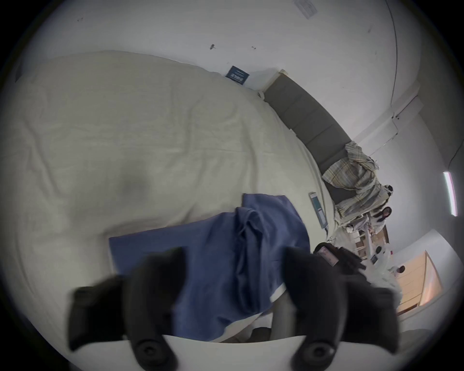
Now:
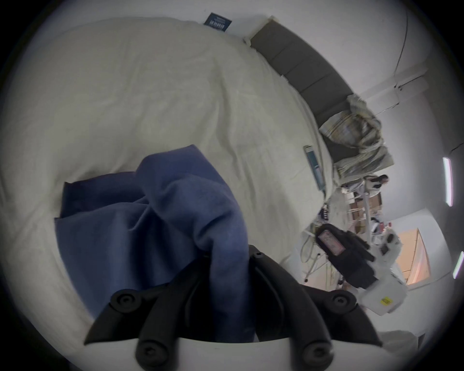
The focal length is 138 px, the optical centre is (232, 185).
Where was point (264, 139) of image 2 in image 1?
[279, 190]
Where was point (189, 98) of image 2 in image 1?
[231, 158]
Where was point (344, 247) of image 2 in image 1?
[338, 259]
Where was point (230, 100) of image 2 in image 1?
[256, 159]
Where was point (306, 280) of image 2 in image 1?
hidden
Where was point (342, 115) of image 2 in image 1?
[341, 162]
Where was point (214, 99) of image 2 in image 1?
[246, 159]
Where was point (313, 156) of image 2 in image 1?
[317, 201]
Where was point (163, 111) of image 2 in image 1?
[216, 167]
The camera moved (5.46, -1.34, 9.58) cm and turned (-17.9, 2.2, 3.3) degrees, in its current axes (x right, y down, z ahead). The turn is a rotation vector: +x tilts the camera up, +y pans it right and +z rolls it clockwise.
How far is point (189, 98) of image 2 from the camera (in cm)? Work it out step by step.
Same point in image 1: (231, 158)
Lens distortion: too large to triangulate
Estimated depth ≈ 20.7 cm
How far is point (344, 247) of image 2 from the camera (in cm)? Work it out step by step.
Same point in image 1: (338, 259)
Lens distortion: too large to triangulate
Estimated depth ≈ 12.7 cm
